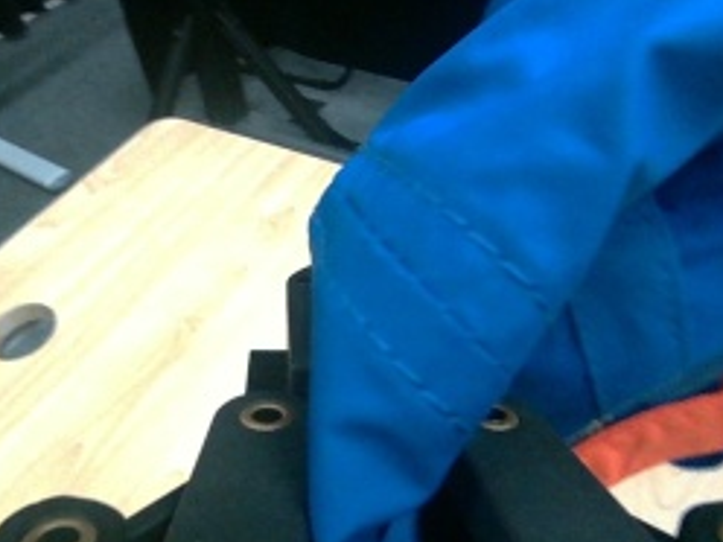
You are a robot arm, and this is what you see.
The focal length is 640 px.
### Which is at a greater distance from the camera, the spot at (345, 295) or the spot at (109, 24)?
the spot at (109, 24)

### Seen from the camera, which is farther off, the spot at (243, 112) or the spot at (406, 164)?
the spot at (243, 112)

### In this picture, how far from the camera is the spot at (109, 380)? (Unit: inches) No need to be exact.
15 inches

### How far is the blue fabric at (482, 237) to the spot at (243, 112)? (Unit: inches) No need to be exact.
65 inches

